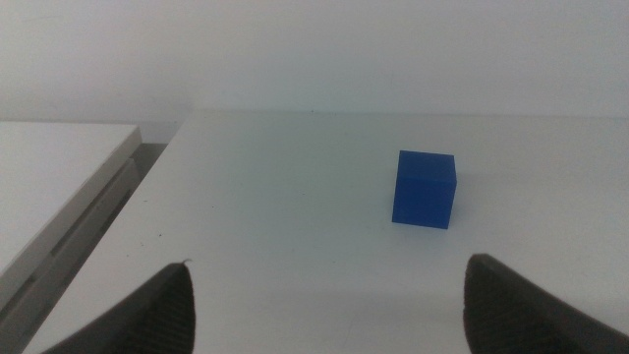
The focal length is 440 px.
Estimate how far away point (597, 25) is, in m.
0.545
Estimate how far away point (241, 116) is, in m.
0.618
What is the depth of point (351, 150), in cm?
53.0
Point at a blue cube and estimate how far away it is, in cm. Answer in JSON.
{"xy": [424, 189], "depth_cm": 38.3}
